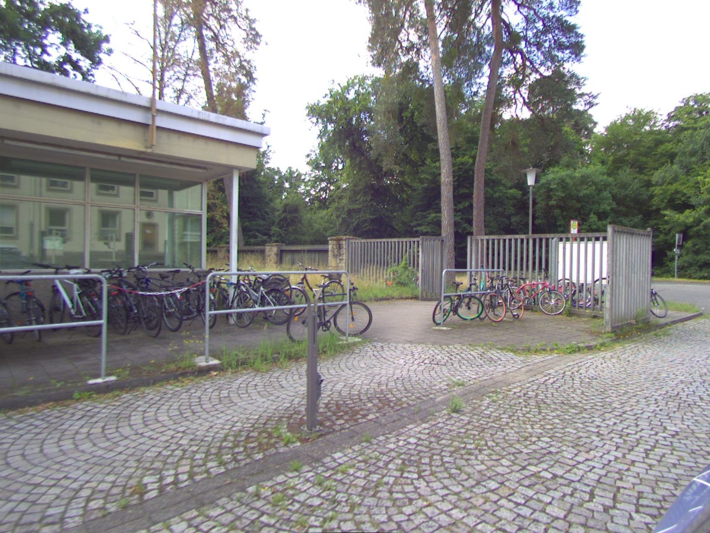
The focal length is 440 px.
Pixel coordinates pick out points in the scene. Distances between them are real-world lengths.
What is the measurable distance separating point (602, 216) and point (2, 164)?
175ft

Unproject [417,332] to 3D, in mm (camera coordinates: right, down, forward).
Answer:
(1180, 1179, 8290)

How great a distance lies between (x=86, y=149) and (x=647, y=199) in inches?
2132

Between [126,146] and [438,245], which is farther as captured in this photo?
[438,245]

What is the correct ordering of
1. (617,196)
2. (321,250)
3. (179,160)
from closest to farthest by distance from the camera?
(179,160) < (321,250) < (617,196)

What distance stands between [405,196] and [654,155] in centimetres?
2795

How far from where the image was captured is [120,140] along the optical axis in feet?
23.1

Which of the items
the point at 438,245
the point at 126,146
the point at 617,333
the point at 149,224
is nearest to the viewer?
the point at 126,146

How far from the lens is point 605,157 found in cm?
5013

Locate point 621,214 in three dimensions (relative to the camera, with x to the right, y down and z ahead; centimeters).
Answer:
(2911, -548, 4815)

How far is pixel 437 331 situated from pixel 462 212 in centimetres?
3347

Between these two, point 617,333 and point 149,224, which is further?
point 149,224

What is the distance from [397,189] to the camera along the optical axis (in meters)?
47.6

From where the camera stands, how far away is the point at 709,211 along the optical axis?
137 ft

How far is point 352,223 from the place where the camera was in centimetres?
4526

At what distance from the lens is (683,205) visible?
4482 cm

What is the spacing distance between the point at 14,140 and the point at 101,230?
6291mm

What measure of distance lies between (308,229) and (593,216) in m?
30.2

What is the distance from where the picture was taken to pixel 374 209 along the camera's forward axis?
43526mm

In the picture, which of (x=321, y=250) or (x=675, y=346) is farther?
(x=321, y=250)

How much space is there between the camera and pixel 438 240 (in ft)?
50.4

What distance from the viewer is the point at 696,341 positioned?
8.75 m

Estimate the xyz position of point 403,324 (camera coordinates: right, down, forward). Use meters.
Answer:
(1.00, 1.15, 9.16)
